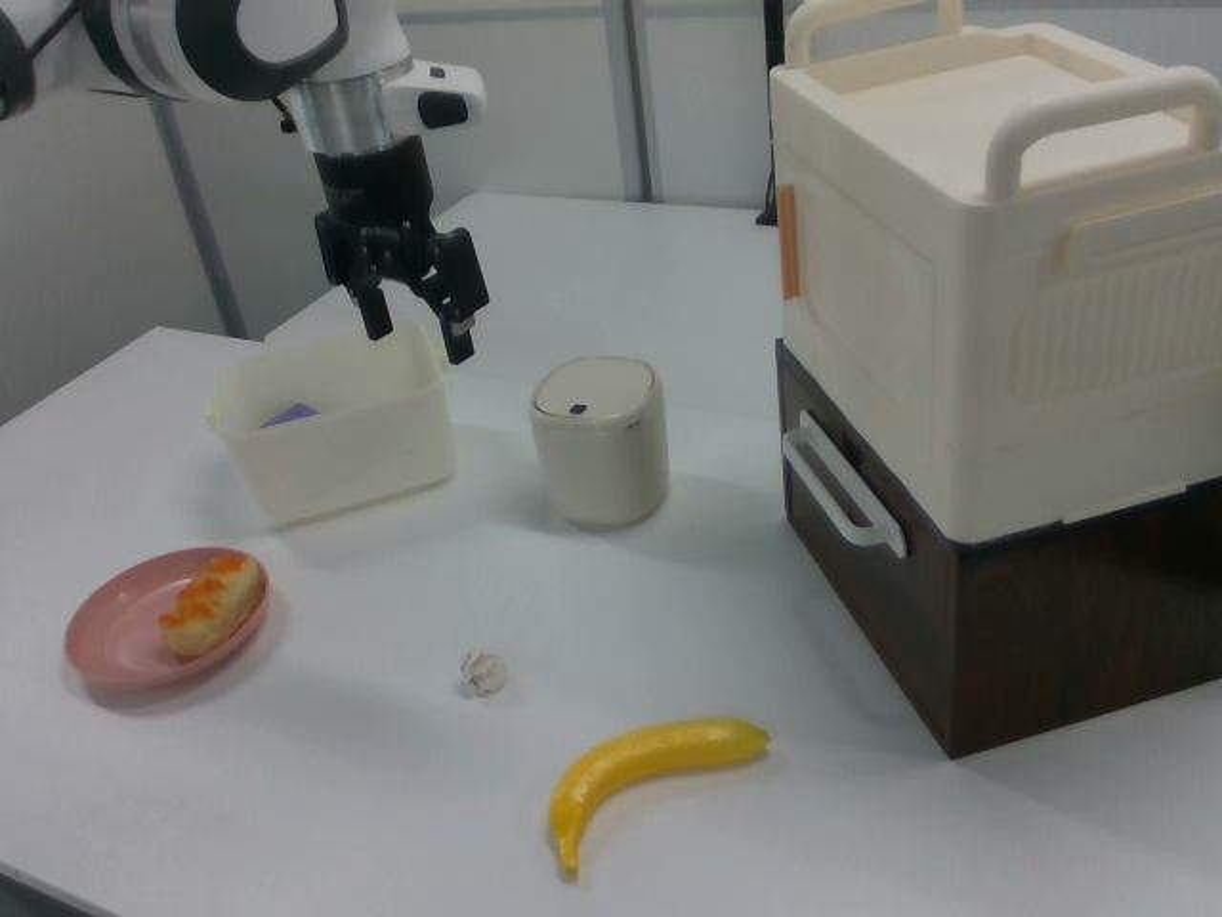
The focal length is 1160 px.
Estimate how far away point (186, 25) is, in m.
0.65
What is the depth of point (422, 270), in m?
0.84
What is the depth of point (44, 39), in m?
0.69
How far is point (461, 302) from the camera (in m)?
0.82
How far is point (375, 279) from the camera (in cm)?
90.4
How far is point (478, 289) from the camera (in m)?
0.83
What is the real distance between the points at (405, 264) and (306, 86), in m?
0.14
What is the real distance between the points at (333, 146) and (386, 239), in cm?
8.6
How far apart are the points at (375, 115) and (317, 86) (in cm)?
4.0
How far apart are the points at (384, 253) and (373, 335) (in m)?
0.10
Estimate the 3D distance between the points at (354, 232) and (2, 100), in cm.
24.9
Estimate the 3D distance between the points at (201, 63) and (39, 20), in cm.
11.3
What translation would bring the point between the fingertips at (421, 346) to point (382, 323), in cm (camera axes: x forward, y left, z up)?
2.1, 3.4, 2.0
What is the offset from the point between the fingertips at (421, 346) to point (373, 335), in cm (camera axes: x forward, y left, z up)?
1.6, 4.0, 1.1
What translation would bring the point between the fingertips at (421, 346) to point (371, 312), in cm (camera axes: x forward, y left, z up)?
0.9, 4.0, 2.8
